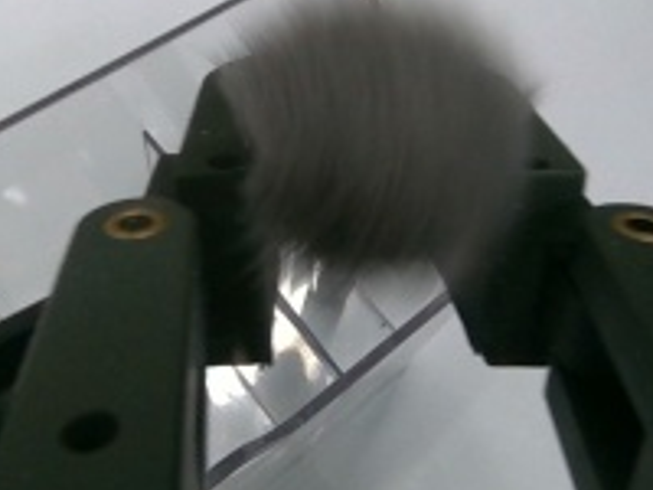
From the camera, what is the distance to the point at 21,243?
17.7 cm

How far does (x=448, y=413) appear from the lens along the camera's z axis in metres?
0.198

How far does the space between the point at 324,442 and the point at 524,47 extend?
15.7cm

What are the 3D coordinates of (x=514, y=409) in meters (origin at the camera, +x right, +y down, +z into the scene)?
(0.051, 0.045, 0.200)

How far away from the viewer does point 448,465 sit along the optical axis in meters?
0.192

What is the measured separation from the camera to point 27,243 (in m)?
0.177

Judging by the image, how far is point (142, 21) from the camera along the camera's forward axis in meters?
0.241

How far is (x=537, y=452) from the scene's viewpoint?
196 millimetres

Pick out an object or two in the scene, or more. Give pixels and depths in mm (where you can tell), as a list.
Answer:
- blurred grey fuzzy ball (380,164)
- organiser (11,220): 176 mm

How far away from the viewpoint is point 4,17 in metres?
0.235

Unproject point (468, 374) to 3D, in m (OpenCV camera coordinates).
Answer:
(0.040, 0.036, 0.203)

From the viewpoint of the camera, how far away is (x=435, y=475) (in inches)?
7.51
